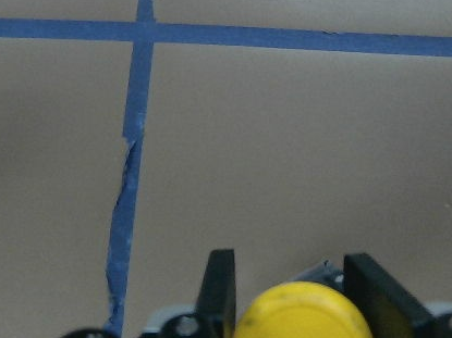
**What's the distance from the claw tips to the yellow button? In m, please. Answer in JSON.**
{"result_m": 0.032}

